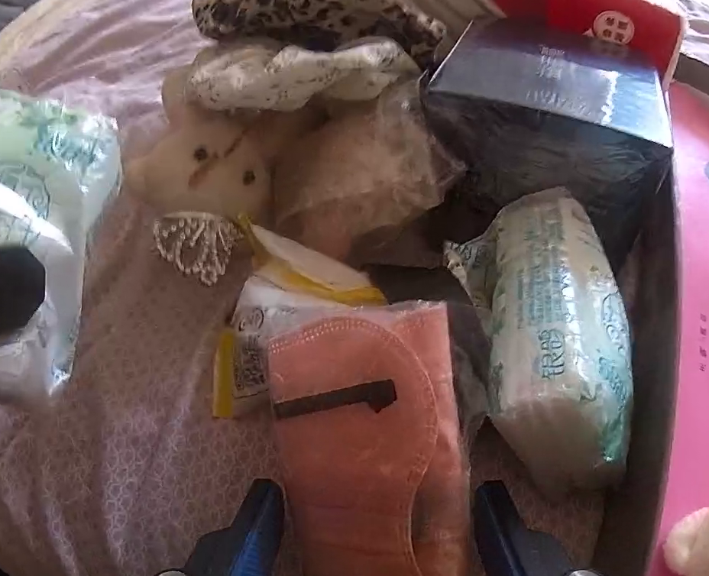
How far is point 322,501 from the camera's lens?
97 mm

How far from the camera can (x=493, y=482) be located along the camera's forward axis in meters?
0.100

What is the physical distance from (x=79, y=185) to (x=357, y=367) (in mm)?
80

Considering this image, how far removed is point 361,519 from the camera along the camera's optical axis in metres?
0.093

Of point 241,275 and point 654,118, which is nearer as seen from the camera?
point 654,118

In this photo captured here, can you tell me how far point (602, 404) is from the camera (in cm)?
8.8

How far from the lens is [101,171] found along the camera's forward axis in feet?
0.344

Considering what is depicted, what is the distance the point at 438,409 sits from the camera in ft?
0.291

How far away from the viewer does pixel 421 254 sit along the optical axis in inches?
5.83

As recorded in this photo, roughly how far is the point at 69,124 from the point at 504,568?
0.145m

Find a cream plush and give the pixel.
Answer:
(208,166)

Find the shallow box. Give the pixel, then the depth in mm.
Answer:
(658, 319), 116 mm

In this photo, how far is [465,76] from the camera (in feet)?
0.431

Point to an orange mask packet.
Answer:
(368, 457)

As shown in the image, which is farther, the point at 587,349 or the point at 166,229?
the point at 166,229

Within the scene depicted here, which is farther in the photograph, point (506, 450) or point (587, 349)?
point (506, 450)

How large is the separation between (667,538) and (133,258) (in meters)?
0.206

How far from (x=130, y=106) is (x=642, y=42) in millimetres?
247

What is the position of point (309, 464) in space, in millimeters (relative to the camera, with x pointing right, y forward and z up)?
(-10, 99, -38)

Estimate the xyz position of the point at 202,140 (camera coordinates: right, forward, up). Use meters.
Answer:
(-0.049, 0.143, 0.049)
